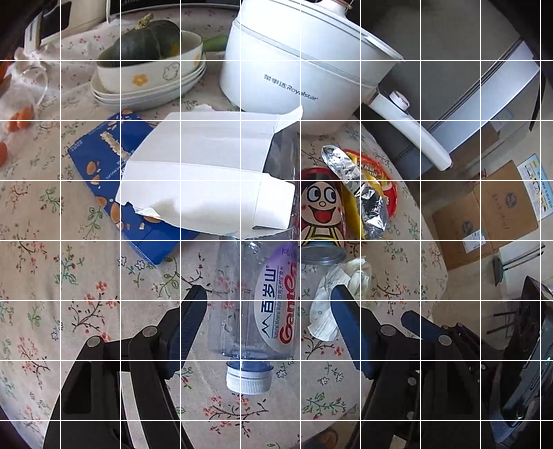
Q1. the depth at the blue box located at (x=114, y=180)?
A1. 0.146 meters

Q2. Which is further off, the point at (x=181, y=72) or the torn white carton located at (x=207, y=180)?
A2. the point at (x=181, y=72)

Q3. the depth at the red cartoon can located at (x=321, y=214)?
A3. 0.173 meters

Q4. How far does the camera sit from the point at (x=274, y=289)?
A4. 0.123 meters

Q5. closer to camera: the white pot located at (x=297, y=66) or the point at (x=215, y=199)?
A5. the point at (x=215, y=199)

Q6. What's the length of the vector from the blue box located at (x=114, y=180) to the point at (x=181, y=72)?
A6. 0.155 meters

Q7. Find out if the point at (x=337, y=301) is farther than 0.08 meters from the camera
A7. yes

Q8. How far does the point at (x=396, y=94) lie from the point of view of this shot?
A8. 0.227 meters

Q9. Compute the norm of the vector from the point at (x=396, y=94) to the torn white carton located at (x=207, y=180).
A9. 0.306 meters

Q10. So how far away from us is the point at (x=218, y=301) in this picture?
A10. 0.166 meters

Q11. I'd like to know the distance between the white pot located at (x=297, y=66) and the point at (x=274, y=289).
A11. 0.212 meters

